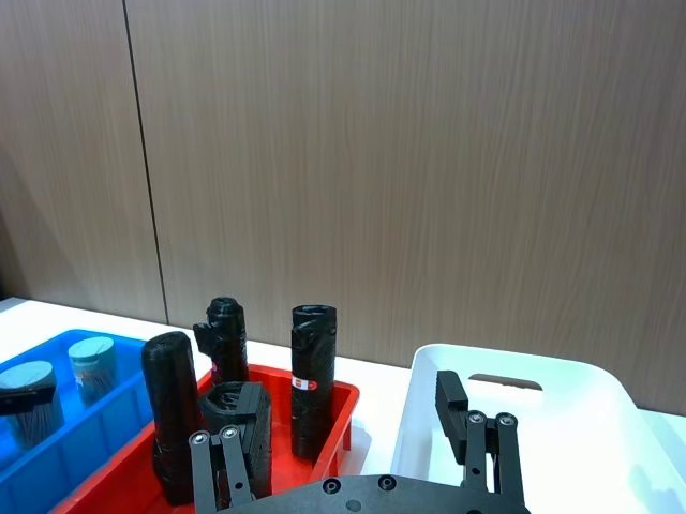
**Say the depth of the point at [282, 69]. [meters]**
0.553 meters

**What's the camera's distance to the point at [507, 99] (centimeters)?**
48.2 centimeters

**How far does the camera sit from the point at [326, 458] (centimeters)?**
36.5 centimeters

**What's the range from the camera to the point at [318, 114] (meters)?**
0.555 meters

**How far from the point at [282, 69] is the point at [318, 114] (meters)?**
0.076 meters

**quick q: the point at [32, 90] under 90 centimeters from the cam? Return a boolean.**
true

